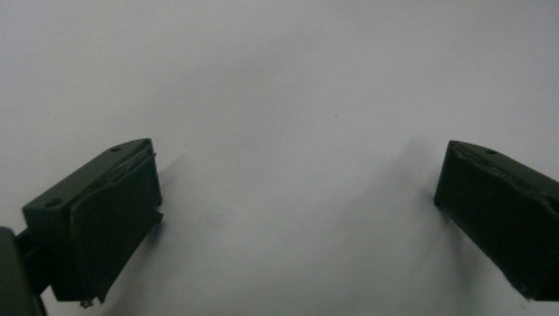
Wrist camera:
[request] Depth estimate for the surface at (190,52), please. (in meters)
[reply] 0.12 meters.
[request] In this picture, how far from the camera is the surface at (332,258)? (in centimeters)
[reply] 9 centimeters.
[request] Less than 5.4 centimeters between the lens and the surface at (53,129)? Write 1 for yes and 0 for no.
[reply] 0
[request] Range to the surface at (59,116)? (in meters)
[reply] 0.11 meters.
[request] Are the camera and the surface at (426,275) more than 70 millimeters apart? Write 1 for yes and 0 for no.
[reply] 1
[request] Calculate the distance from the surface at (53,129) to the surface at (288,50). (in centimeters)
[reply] 10 centimeters.
